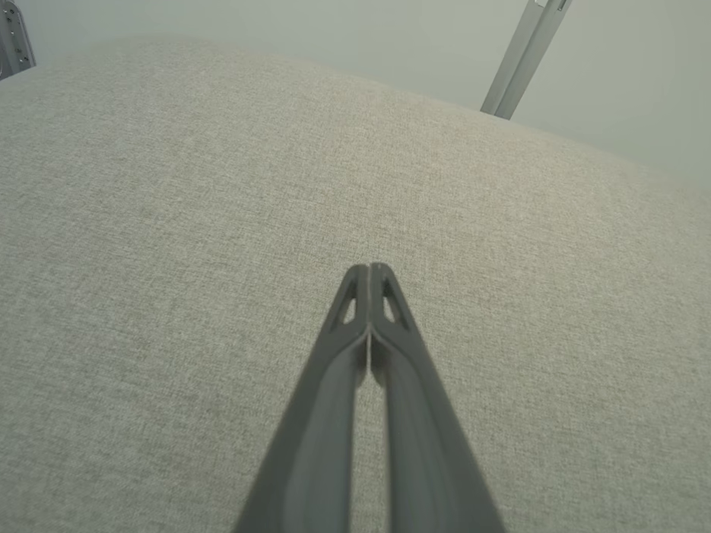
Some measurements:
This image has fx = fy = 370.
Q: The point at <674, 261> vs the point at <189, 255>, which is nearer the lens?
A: the point at <189, 255>
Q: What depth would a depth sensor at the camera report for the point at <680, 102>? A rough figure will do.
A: around 26 inches
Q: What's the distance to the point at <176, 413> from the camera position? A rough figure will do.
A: around 6 inches
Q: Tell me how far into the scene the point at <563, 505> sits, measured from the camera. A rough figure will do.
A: around 6 inches
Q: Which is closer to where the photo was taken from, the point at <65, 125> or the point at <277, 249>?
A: the point at <277, 249>
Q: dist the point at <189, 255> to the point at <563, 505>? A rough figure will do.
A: around 8 inches
